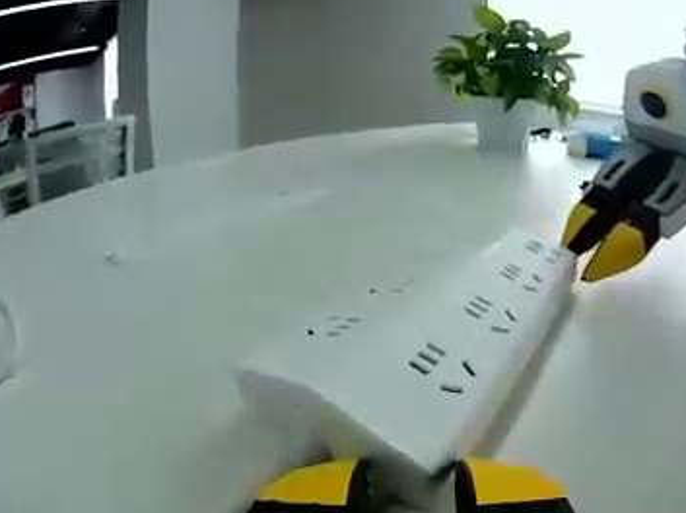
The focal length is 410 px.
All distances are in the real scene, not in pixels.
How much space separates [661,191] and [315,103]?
308.4 cm

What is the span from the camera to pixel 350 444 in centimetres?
11.5

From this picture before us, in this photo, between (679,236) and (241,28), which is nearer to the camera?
(679,236)

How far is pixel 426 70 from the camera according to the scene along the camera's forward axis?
240.5 cm

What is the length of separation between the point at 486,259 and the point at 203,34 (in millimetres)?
3166

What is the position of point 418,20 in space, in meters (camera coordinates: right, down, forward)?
(0.436, -1.527, 2.309)

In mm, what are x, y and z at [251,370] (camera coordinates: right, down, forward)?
(-32, 38, 135)

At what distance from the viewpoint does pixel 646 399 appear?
14.5 centimetres

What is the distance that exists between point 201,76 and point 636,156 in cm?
309.2

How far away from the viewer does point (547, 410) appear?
15.2 cm

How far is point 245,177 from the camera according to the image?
0.639m

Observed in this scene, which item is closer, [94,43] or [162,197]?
[162,197]

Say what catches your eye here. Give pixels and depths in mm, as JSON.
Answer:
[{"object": "white desk", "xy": [111, 368], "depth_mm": 194}, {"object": "power strip", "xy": [432, 339], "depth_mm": 147}]

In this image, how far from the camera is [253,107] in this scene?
348.1cm

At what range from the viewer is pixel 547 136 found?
120.6cm

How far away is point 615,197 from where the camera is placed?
24.5 cm

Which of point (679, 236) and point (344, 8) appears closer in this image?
point (679, 236)

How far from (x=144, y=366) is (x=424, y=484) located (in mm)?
159
